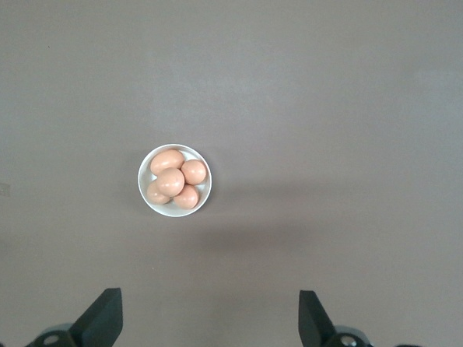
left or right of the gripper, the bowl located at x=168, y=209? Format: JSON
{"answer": "left"}
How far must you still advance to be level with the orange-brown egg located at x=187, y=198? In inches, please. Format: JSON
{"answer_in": 12.9}
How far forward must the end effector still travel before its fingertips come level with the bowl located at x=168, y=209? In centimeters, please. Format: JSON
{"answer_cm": 33.7}
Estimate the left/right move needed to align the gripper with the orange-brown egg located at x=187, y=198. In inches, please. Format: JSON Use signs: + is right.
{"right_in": -2.4}
